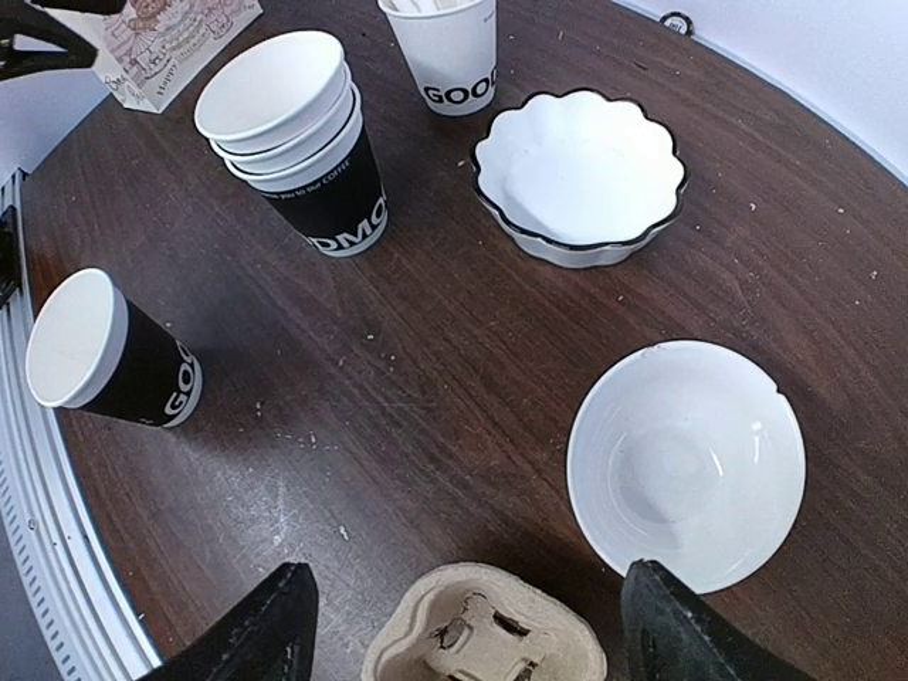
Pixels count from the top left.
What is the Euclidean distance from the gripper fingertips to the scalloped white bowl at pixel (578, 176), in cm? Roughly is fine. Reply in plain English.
The gap is 30 cm.
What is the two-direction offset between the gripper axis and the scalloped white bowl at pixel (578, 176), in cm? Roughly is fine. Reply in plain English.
The gripper should go 8 cm right and 6 cm up.
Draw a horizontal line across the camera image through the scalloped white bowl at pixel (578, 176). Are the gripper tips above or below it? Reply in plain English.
The gripper tips appear below the scalloped white bowl at pixel (578, 176) in the camera image.
